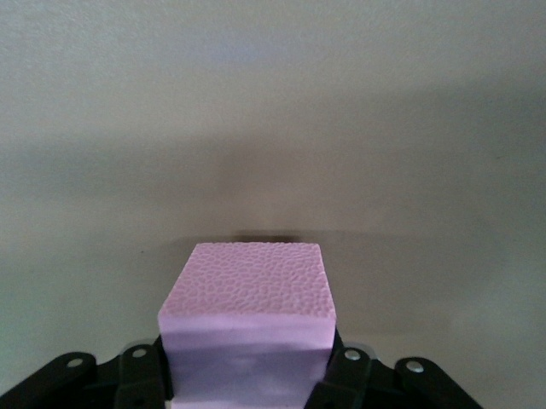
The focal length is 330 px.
Prompt: How far is the pink block near (247, 320) from me, looking through this camera? Tell me briefly.
Response: Approximately 10.8 cm.

Prompt: What's the depth of pixel (275, 331) in this frame? Answer in a sentence.
Response: It's about 10.9 cm away.

Prompt: Quick one: depth of pixel (306, 361)? Answer in a sentence.
Response: It's about 11.3 cm away.

Prompt: Compute the depth difference, pixel (187, 200) minus pixel (392, 35). Answer in a sentence.
Response: The gap is 3.3 cm.

